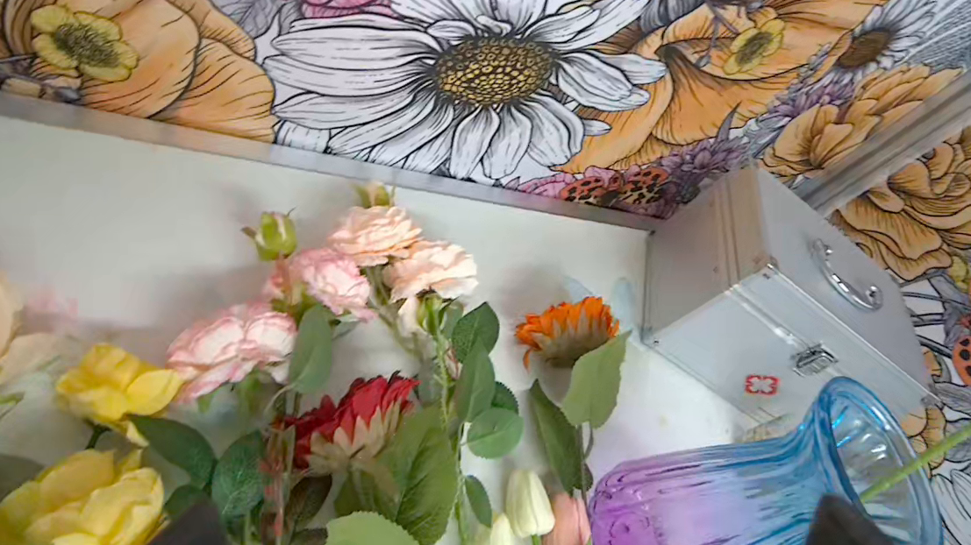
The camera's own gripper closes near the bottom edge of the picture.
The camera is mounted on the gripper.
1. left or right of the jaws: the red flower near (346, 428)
left
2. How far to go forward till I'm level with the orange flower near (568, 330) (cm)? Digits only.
32.9
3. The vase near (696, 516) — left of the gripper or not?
no
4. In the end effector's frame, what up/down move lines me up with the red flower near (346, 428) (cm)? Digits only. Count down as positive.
17.0
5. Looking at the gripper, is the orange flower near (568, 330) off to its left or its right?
right
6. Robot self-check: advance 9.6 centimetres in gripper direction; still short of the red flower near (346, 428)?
yes
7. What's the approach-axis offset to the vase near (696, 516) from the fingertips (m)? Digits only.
0.205
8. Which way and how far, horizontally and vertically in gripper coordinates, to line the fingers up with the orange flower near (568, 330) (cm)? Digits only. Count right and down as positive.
(3.7, 22.1)
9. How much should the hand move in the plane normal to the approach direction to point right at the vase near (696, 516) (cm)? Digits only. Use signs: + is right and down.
(11.8, 27.2)
